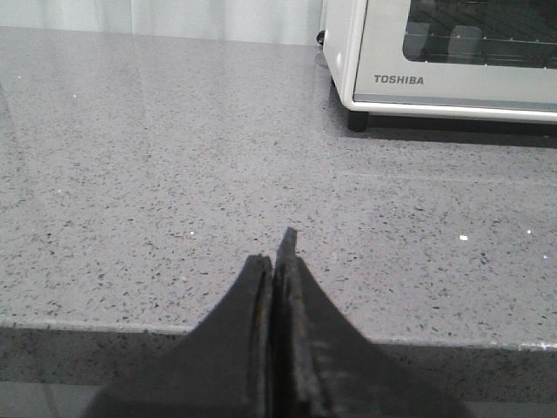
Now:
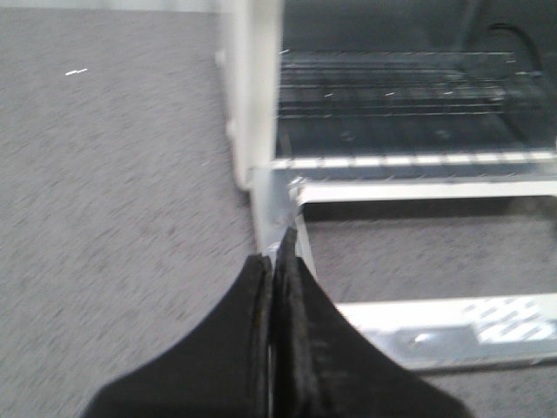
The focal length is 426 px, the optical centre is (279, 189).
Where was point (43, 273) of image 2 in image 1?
[171, 152]
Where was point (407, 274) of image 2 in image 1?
[522, 183]
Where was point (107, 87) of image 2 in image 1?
[224, 73]
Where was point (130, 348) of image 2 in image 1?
[246, 196]
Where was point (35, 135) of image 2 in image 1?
[165, 90]
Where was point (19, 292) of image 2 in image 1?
[151, 159]
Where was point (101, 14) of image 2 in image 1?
[219, 42]
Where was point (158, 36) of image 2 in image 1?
[266, 53]
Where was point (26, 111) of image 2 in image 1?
[159, 80]
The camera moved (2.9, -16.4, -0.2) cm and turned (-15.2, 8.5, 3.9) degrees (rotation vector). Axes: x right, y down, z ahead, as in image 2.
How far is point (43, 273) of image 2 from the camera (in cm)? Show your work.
Match in image 1: (171, 152)
Lens distortion: small
Corrected for the turn = (171, 152) rotated by (15.2, -8.5, -3.9) degrees = (85, 38)
Shift in y = 38 - 273 = -235 px
Pixels from centre = 38 - 189 = -151 px
Depth = (focal length * move down - pixels from centre * move ahead) / shift = (426 * (-16.4) - (-151) * (-0.2)) / (-235) = (-6986.4 - 30.2) / (-235) = -7016.6 / (-235) = 29.9 cm
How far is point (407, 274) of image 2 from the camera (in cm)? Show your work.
Match in image 1: (522, 183)
Lens distortion: small
Corrected for the turn = (522, 183) rotated by (15.2, -8.5, -3.9) degrees = (448, 57)
Shift in y = 57 - 274 = -217 px
Pixels from centre = 57 - 189 = -132 px
Depth = (focal length * move down - pixels from centre * move ahead) / shift = (426 * (-16.4) - (-132) * (-0.2)) / (-217) = (-6986.4 - 26.4) / (-217) = -7012.8 / (-217) = 32.3 cm
